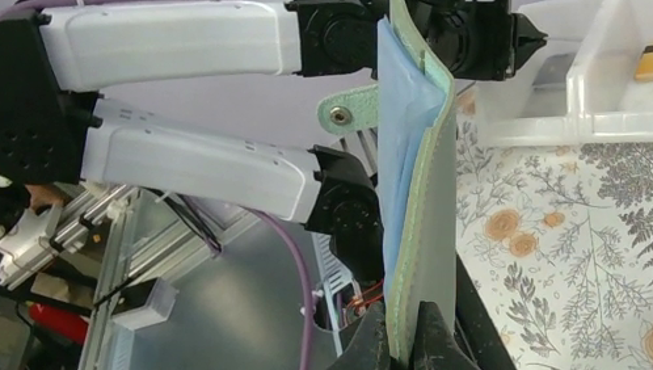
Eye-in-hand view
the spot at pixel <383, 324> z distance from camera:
0.118 meters
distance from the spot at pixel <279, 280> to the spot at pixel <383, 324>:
0.639 meters
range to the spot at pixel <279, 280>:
0.746 meters
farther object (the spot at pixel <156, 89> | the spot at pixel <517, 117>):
the spot at pixel <156, 89>
